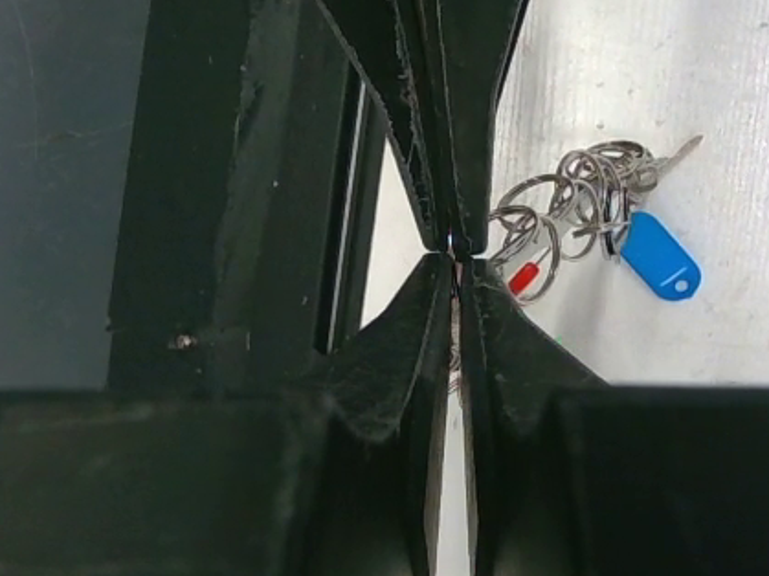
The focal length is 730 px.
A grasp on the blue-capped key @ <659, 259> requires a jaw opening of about 22 millimeters.
